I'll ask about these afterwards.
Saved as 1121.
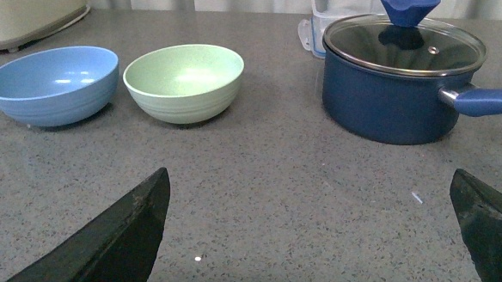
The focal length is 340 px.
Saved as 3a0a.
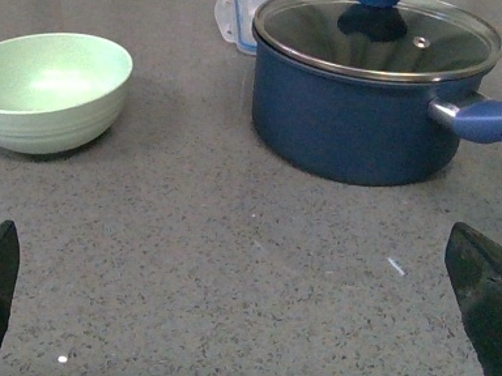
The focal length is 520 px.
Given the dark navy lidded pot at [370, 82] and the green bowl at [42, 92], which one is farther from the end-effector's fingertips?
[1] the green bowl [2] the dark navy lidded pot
1
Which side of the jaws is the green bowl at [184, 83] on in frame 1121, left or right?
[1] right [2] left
2
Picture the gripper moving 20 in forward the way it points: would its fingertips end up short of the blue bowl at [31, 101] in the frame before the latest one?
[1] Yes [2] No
2
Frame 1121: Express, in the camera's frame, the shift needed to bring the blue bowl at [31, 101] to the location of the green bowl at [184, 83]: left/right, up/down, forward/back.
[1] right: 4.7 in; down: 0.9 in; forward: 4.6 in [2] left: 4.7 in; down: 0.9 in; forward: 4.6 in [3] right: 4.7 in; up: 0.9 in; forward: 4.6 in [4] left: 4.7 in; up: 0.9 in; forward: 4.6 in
3
